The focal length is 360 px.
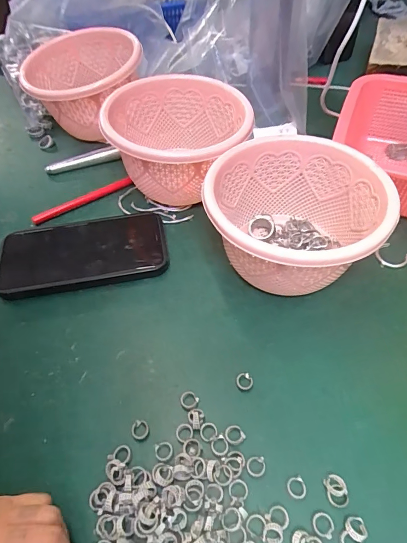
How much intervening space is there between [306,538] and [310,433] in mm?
63

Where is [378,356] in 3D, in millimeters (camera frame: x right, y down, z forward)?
(143, 69, 293)

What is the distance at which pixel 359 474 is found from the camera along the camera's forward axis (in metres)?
0.237

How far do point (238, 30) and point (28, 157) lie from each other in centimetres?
34.9

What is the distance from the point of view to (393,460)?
24.1 centimetres

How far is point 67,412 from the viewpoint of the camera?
0.879 feet

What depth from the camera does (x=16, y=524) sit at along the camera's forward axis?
194mm

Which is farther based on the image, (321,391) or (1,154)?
(1,154)

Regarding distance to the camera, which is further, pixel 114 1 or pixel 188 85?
pixel 114 1

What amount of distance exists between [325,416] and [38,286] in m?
0.264

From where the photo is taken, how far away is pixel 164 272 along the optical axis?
347 millimetres

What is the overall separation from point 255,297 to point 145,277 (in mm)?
106

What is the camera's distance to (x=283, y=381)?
0.282 m

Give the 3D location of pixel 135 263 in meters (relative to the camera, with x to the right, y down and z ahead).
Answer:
(-0.064, -0.007, 0.338)

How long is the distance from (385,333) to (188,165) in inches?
8.98

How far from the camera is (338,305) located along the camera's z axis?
321mm

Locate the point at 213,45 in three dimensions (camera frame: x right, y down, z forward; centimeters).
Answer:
(1.0, -24.7, 39.2)

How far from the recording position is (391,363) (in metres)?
0.289

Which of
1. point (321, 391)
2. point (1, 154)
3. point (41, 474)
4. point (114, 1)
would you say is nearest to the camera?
point (41, 474)

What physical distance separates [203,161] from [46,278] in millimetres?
180

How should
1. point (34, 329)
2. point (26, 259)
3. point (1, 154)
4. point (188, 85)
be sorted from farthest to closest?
1. point (1, 154)
2. point (188, 85)
3. point (26, 259)
4. point (34, 329)

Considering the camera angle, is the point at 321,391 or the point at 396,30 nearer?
the point at 321,391

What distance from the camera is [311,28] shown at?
568mm
